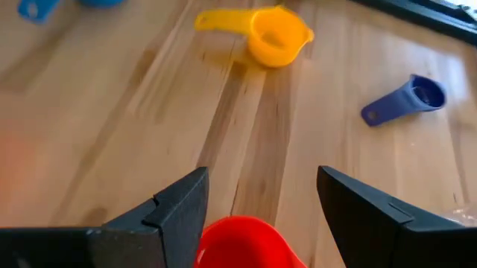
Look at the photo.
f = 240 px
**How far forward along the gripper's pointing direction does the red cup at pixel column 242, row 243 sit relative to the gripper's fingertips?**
0.060 metres

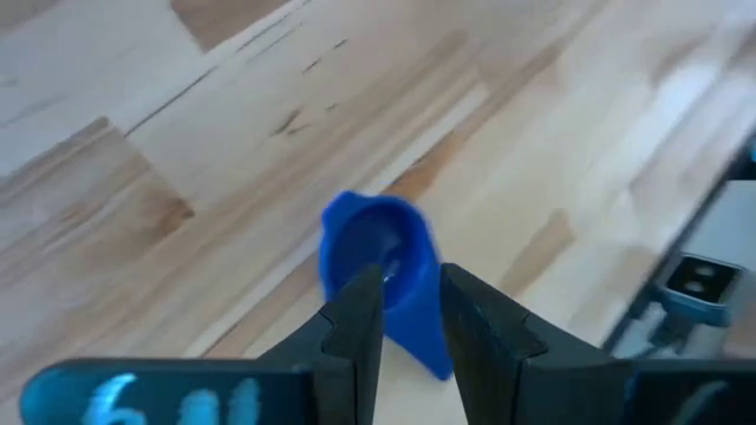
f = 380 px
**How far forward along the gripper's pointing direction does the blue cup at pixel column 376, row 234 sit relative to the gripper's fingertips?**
0.065 metres

